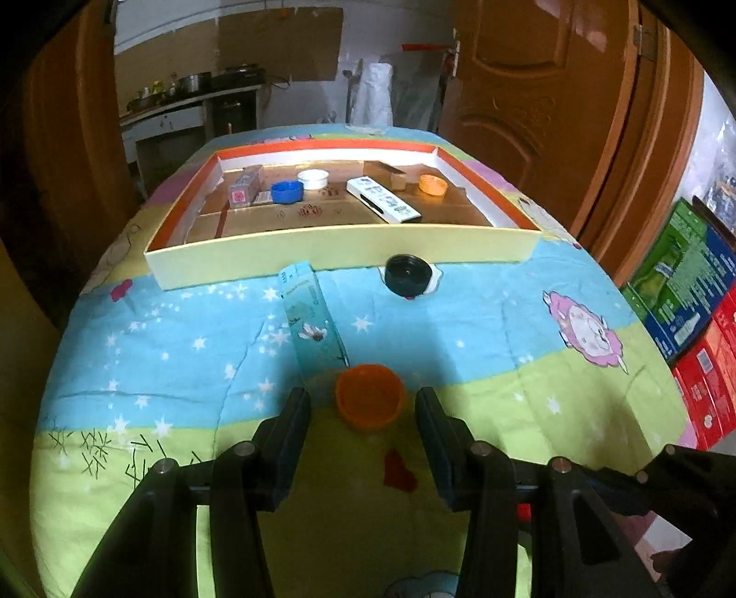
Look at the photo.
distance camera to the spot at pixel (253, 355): 13.6 cm.
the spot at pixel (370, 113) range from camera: 119.8 cm.
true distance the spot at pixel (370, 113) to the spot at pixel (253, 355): 154.4 cm.
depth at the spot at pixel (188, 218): 20.2 cm.
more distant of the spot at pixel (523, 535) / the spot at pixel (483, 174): The spot at pixel (483, 174).
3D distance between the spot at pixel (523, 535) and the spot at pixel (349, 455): 8.6 cm.
